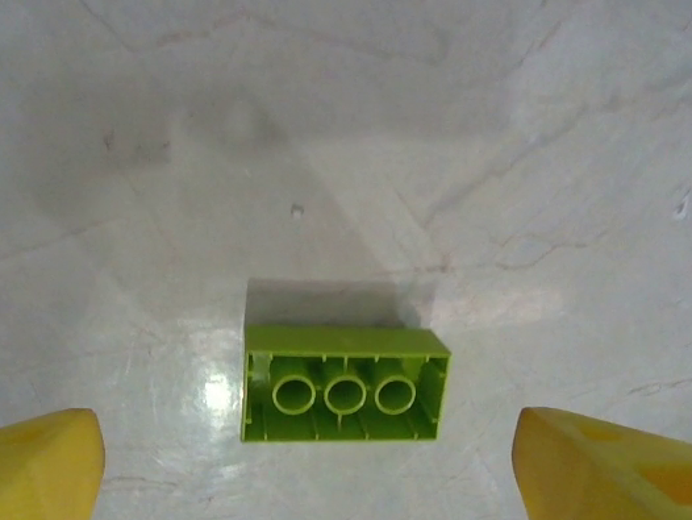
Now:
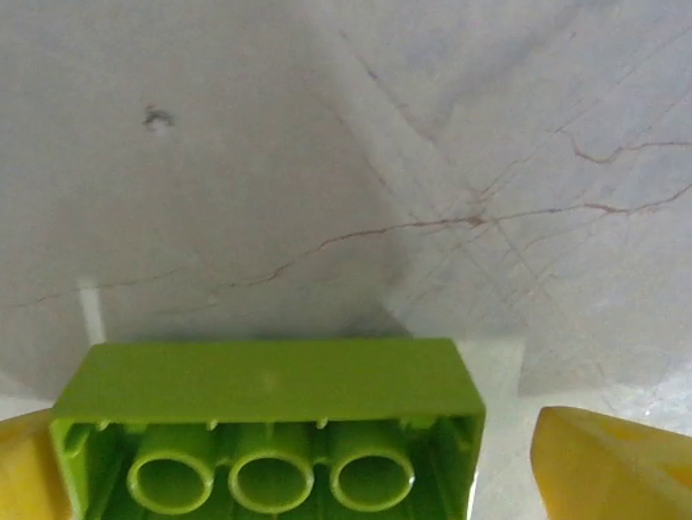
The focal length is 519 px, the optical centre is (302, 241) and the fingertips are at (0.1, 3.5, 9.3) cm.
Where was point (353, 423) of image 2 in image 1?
[386, 365]
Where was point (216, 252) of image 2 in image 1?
[314, 278]
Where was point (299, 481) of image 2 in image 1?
[358, 394]
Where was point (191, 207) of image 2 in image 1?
[305, 254]
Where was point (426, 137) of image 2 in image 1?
[422, 228]
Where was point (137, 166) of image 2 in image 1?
[282, 232]
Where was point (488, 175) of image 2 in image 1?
[449, 247]
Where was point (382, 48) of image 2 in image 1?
[404, 184]
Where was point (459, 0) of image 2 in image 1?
[440, 167]
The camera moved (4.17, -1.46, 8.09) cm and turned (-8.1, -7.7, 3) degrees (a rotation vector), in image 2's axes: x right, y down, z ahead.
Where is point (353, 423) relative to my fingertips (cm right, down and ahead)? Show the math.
Same point in image 1: (386, 365)
Lens distortion: small
With the camera's turn undone = (386, 365) rotated by (8.1, 7.7, -3) degrees = (461, 286)
Parallax in y = 286 − 423 = -137 px
Pixels from centre = 286 − 241 = 45 px
Depth = (focal length × move down − pixels from centre × move ahead) / parallax = (519 × (-1.46) − 45 × 8.09) / (-137) = (-757.74 − 364.05) / (-137) = -1121.79 / (-137) = 8.2 cm
Right of the camera = (x − centre x) × depth / focal length = (353 − 302) × 8.2 / 519 = 0.8 cm
Down from the camera = (y − centre y) × depth / focal length = (423 − 241) × 8.2 / 519 = 2.9 cm
From the fingertips = (right, down, depth) − fingertips = (0.8, 2.9, 8.2) − (0.1, 3.5, 9.3) = (0.7, -0.6, -1.1) cm
Would closing now pinch that exact spot? maybe
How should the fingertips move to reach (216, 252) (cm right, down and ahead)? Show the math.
Same point in image 1: (314, 278)
Lens distortion: small
With the camera's turn undone = (314, 278) rotated by (8.1, 7.7, -3) degrees = (385, 202)
Parallax in x = 385 − 216 = 169 px
Pixels from centre = 385 − 302 = 83 px
Depth = (focal length × move right − pixels from centre × move ahead) / parallax = (519 × 4.17 − 83 × 8.09) / 169 = (2164.23 − 671.47) / 169 = 1492.76 / 169 = 8.8 cm
Right of the camera = (x − centre x) × depth / focal length = (216 − 302) × 8.8 / 519 = -1.5 cm
Down from the camera = (y − centre y) × depth / focal length = (252 − 241) × 8.8 / 519 = 0.2 cm
From the fingertips = (right, down, depth) − fingertips = (-1.5, 0.2, 8.8) − (0.1, 3.5, 9.3) = (-1.6, -3.3, -0.5) cm
Would closing now pinch that exact spot? no
